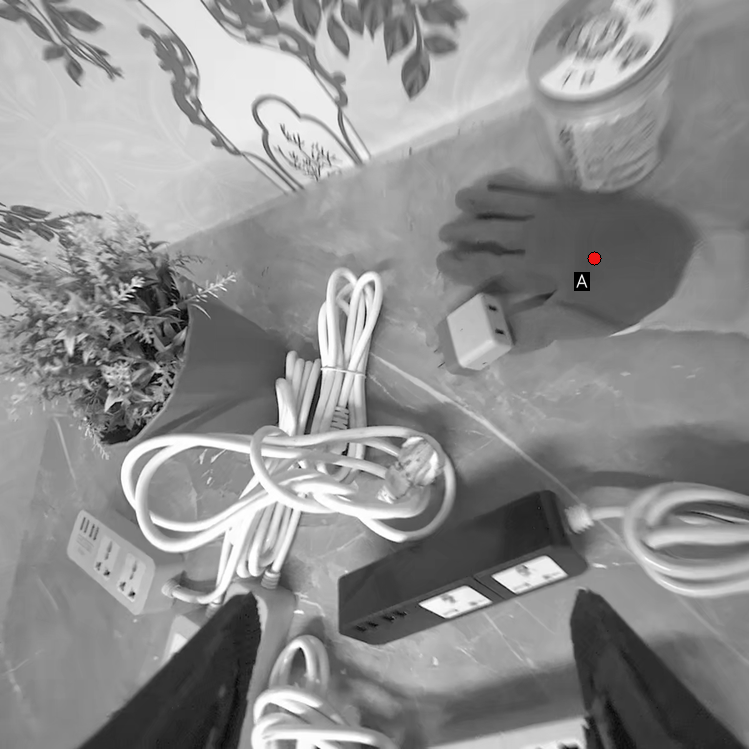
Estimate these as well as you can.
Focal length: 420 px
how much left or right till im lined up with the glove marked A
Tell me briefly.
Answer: Looks like 123 mm to the right.
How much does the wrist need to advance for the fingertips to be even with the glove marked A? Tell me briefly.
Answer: 221 mm.
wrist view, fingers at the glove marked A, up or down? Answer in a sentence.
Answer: I'd say up.
